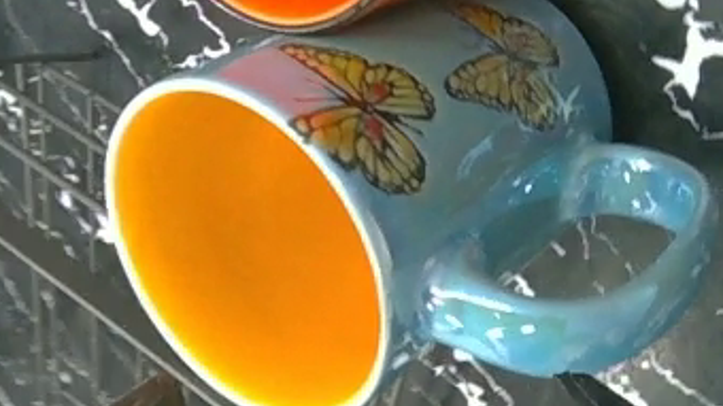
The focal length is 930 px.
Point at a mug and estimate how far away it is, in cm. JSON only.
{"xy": [343, 173], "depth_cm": 17.6}
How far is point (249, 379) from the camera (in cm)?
22.7
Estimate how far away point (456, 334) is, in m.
0.190
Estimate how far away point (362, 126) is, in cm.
18.5
